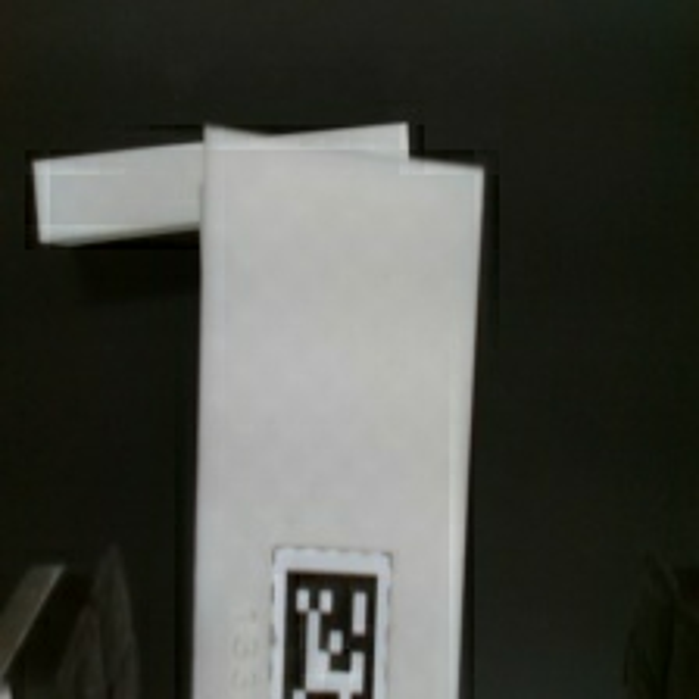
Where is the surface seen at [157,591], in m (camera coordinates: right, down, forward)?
(-0.105, 0.074, 0.264)

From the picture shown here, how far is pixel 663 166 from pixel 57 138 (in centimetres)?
32.6

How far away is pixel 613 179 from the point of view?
0.278 m

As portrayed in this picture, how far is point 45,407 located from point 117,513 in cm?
4.7

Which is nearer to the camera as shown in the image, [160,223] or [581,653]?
[160,223]

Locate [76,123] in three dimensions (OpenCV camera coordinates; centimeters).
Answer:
(-14.0, -6.3, 24.9)

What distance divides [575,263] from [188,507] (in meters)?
0.226

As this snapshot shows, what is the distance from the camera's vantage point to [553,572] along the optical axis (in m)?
0.286

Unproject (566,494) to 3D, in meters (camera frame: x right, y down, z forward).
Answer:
(0.122, 0.049, 0.284)

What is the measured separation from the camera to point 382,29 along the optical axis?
262mm

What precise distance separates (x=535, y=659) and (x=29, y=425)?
285 millimetres

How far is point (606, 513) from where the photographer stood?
11.32 inches

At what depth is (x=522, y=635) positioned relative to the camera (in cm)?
28.6

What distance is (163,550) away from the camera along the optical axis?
0.264m

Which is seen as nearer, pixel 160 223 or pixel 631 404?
pixel 160 223

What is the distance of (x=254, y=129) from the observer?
259 mm

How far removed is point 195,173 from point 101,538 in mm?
122

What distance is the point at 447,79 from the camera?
26.7cm

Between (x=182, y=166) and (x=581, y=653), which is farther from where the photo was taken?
(x=581, y=653)

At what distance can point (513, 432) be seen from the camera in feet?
0.917

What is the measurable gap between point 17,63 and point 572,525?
32.7 centimetres
